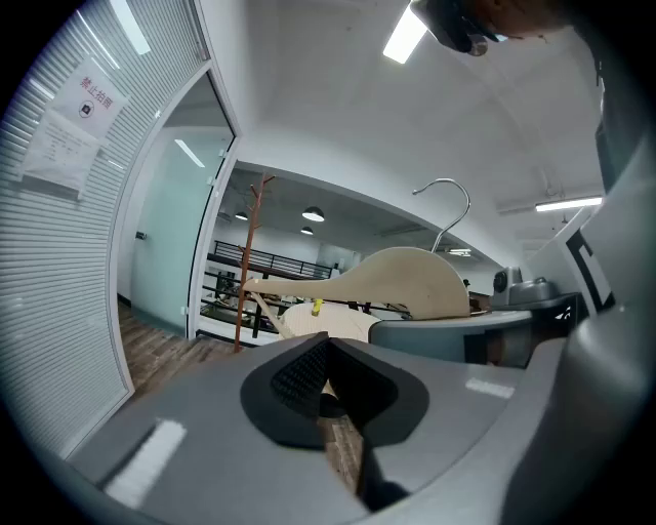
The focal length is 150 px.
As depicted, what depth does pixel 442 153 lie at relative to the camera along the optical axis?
204.7cm

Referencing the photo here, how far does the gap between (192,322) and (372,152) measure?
3259 millimetres

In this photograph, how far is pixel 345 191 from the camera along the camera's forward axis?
6.415ft

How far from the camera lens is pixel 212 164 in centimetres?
131.2

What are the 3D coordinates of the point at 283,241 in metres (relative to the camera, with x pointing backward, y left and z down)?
(-7.842, 2.273, -0.970)

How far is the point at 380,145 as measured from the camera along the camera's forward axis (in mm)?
1951

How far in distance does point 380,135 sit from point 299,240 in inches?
255.72

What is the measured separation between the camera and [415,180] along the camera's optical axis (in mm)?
2096

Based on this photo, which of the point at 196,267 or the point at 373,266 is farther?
the point at 196,267

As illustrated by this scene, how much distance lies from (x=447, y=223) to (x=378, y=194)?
1.44 m

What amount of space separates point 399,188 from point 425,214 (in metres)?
0.61

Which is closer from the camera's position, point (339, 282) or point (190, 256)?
point (339, 282)

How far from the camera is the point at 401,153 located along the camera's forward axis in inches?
79.22

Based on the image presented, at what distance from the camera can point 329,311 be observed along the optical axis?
1.44 metres

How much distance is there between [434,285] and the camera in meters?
0.10

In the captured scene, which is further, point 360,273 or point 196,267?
point 196,267

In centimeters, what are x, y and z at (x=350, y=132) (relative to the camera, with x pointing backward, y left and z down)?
(-185.9, -33.5, -185.4)

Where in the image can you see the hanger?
(405, 284)
